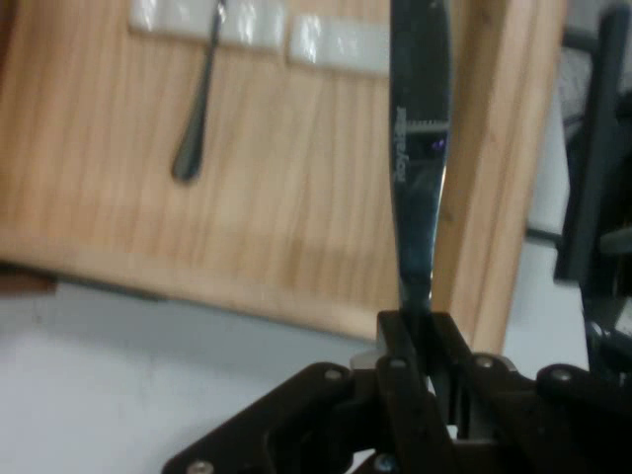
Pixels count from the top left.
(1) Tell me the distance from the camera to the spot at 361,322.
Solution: 31.7 centimetres
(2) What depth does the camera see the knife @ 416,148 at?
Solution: 16.2 centimetres
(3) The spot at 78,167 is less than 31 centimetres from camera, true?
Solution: No
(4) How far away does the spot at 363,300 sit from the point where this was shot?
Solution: 43.1 centimetres
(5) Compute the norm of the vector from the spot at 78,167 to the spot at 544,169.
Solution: 34.0 centimetres
